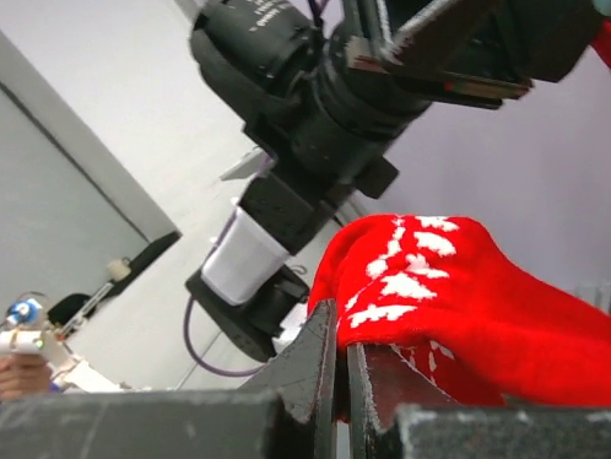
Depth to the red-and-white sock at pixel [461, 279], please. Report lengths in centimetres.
12.1 cm
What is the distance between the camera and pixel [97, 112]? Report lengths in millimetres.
2514 mm
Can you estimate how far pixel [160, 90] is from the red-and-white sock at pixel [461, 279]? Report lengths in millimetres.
2799 mm
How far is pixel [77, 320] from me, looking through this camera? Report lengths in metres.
2.376 m
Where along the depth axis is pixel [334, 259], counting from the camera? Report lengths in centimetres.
13.8 cm
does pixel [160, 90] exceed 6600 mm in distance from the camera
no
